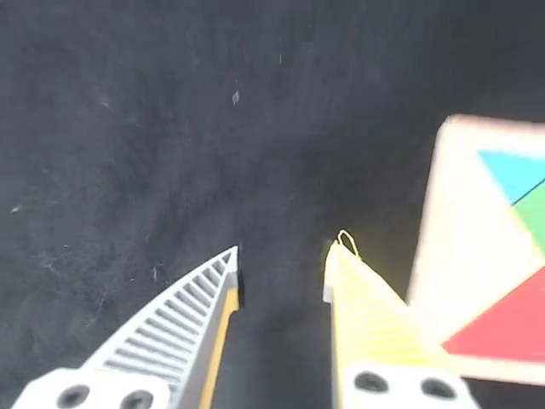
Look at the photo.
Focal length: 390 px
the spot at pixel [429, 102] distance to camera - 181 mm
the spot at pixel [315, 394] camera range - 197 mm
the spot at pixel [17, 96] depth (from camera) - 177 mm
